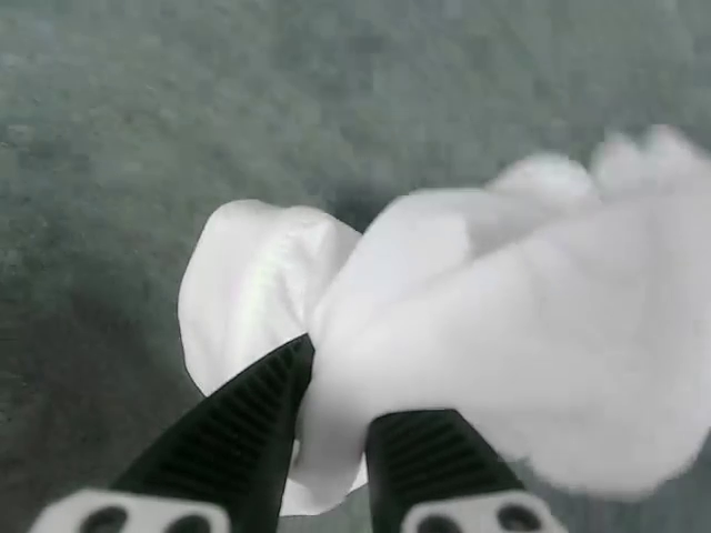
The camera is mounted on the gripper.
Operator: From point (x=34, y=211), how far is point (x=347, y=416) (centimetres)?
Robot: Approximately 17.4 centimeters.
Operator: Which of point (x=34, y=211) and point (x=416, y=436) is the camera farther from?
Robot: Point (x=34, y=211).
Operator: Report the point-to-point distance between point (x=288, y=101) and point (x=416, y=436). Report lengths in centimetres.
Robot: Approximately 15.7 centimeters.
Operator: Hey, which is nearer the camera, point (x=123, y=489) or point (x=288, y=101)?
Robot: Point (x=123, y=489).
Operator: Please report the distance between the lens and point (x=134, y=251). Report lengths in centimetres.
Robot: Approximately 21.4 centimeters.
